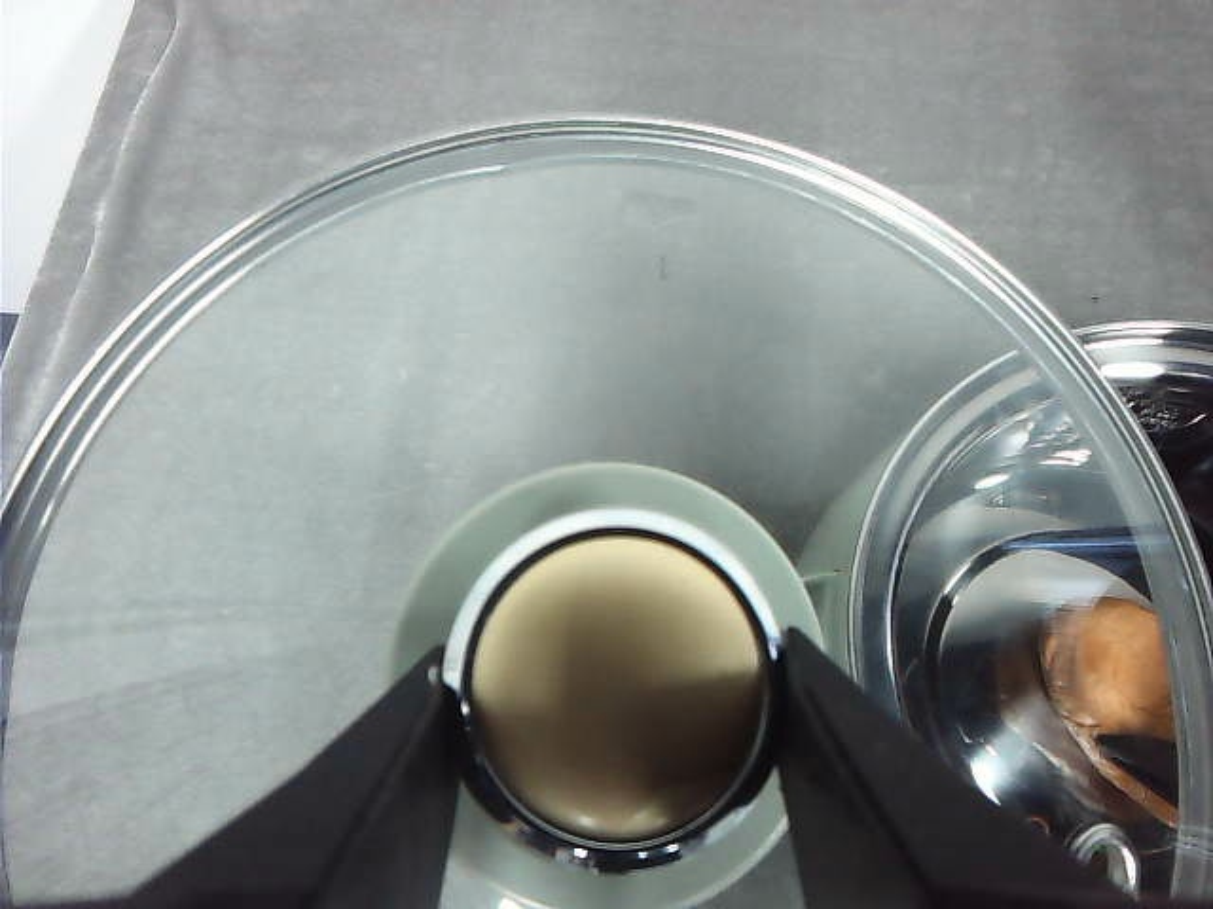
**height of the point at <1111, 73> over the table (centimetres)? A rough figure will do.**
0 centimeters

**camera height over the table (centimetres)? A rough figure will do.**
41 centimeters

